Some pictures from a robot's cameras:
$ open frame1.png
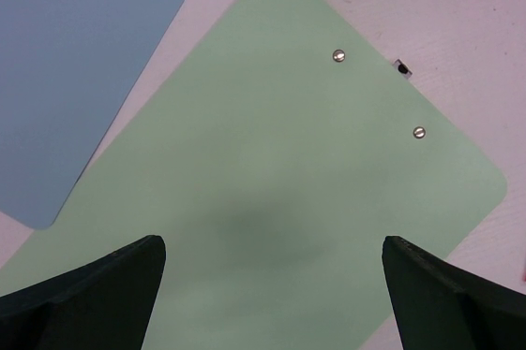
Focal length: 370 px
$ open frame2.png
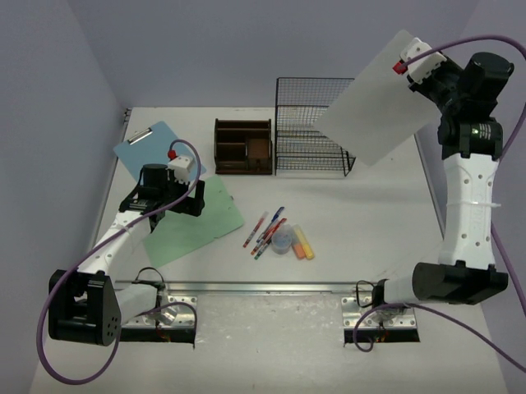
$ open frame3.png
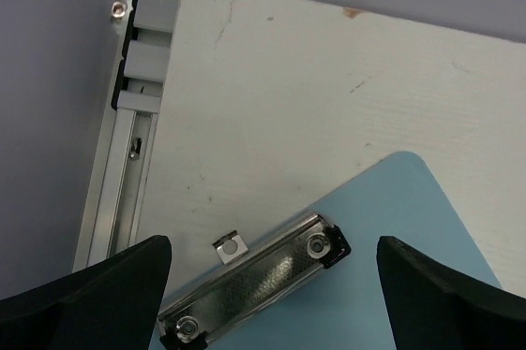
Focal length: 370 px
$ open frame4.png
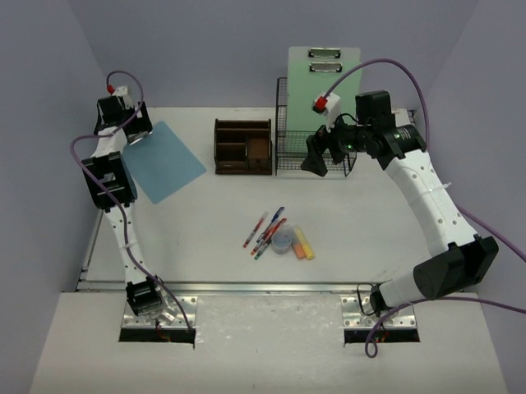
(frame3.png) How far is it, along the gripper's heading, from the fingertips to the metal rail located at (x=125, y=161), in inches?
about 1.7 in
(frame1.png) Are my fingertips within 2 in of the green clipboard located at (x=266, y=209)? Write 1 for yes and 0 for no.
0
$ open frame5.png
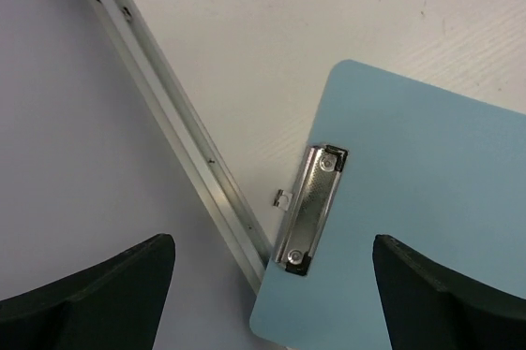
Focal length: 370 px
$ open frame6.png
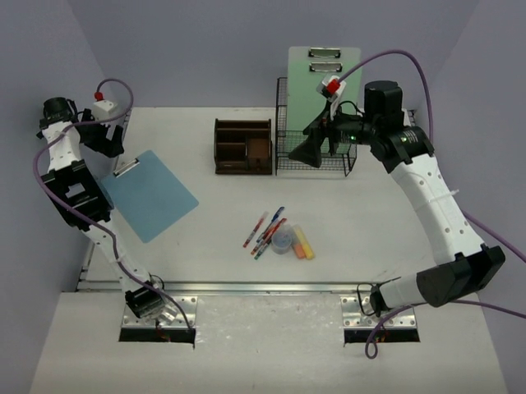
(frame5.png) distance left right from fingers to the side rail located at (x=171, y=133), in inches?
left: 3.1 in
